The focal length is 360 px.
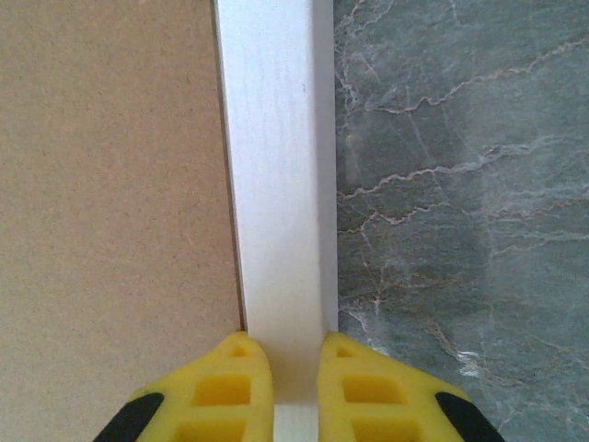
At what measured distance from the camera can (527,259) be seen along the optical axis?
0.296 ft

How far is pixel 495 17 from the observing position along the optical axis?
0.256 feet

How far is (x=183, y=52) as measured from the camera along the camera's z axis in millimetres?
97

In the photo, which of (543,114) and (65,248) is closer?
(543,114)

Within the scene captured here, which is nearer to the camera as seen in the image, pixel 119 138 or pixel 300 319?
pixel 300 319

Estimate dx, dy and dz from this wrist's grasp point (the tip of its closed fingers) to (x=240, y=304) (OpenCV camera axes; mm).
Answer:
(-18, -9, 17)

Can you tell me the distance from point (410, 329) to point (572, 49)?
0.255ft

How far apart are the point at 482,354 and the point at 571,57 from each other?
3.03 inches

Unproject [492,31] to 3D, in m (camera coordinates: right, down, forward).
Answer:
(0.043, -0.041, 0.079)

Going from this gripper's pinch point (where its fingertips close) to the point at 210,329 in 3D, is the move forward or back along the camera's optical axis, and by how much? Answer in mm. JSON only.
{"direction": "forward", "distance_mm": 22}

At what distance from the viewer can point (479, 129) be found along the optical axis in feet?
0.278

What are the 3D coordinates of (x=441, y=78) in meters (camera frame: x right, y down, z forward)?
(0.034, -0.033, 0.084)

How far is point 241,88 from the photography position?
0.245ft

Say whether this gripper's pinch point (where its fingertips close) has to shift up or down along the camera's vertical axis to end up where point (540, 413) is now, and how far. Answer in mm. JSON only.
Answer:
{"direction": "down", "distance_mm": 20}

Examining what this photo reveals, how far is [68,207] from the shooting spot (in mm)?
114

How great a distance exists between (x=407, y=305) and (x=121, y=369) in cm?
10.3

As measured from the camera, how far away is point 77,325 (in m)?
0.128

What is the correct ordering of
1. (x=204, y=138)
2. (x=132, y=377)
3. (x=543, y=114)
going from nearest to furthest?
(x=543, y=114)
(x=204, y=138)
(x=132, y=377)

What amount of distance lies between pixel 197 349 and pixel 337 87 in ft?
0.302

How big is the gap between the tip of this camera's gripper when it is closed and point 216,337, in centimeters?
3.6

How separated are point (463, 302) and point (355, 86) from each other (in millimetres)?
64

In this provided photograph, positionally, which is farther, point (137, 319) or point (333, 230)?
point (137, 319)

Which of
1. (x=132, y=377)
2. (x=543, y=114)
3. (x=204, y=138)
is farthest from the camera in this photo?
(x=132, y=377)

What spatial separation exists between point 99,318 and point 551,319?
0.456 feet

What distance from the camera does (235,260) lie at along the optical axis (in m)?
0.108

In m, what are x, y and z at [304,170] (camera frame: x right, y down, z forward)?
(0.001, -0.010, 0.077)

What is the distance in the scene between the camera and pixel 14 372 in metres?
0.147
